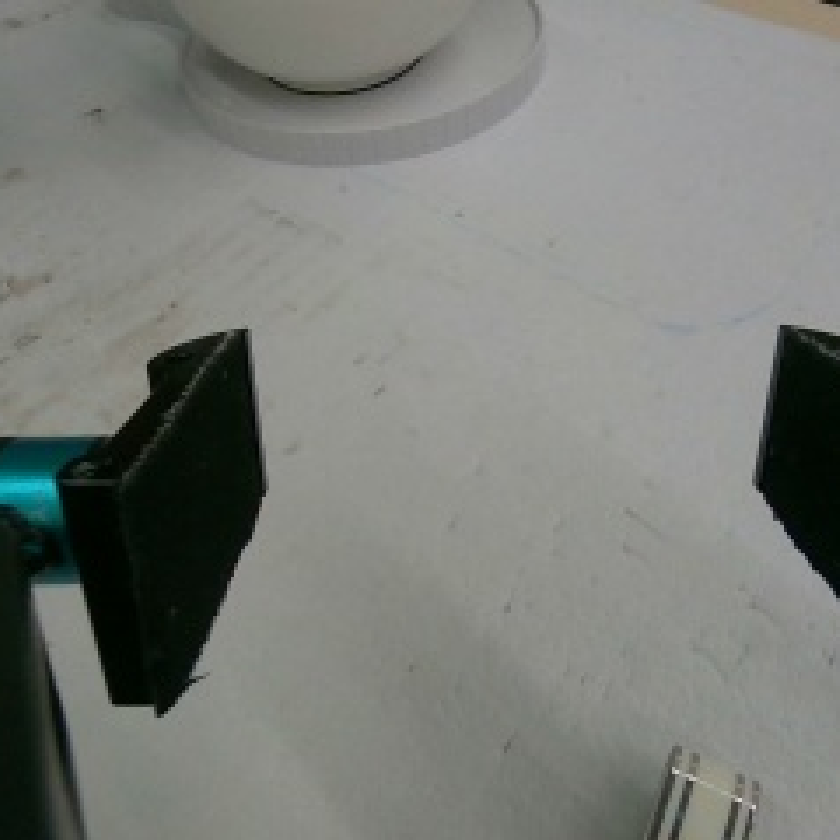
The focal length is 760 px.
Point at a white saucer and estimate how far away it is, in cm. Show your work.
Location: (481, 89)
Endpoints: (197, 112), (541, 67)
Span in the image = √((541 - 197)² + (112 - 67)²) = 347 px
True span ≈ 15.0 cm
Distance from the camera = focal length × true span / span in the image = 760 × 15.0 / 347 = 32.9 cm
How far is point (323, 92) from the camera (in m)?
0.32
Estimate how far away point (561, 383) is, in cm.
23.6
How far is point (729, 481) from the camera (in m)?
0.21
